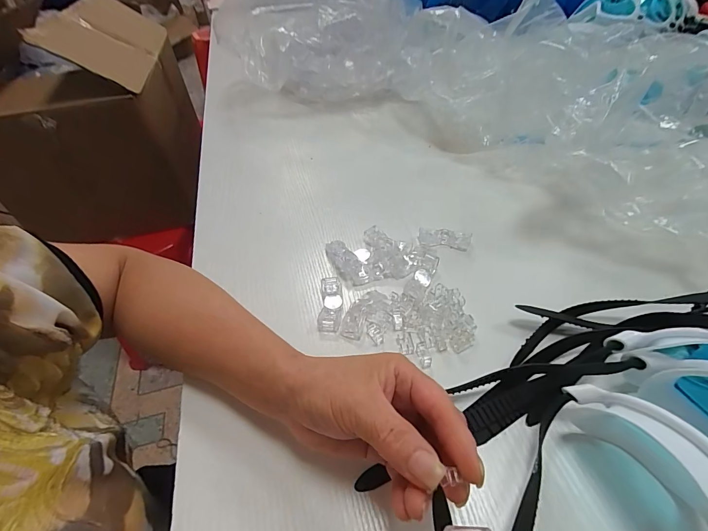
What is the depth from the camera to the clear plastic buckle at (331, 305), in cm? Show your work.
Opposite edges: (333, 276), (328, 333)
True span across the view ≈ 5.0 cm
Span in pixels = √((333 - 328)² + (333 - 276)²) = 57 px
Focal length ≈ 370 px
Distance from the camera = focal length × true span / span in pixels = 370 × 5.0 / 57 = 32.5 cm
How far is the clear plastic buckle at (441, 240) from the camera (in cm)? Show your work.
Opposite edges: (418, 235), (471, 242)
True span across the view ≈ 5.5 cm
Span in pixels = √((471 - 418)² + (242 - 235)²) = 53 px
Distance from the camera = focal length × true span / span in pixels = 370 × 5.5 / 53 = 38.4 cm
